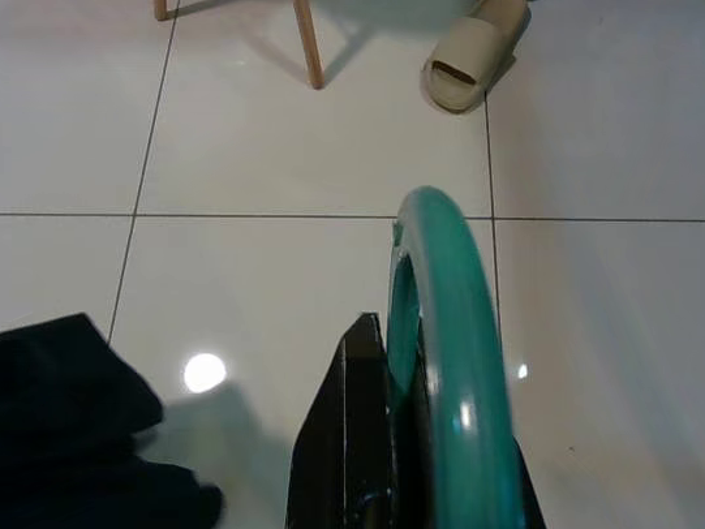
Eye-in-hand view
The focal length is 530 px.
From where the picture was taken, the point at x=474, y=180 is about 86.2 centimeters away.
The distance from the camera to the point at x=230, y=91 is 95.0 centimeters.
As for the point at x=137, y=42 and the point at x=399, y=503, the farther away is the point at x=137, y=42.
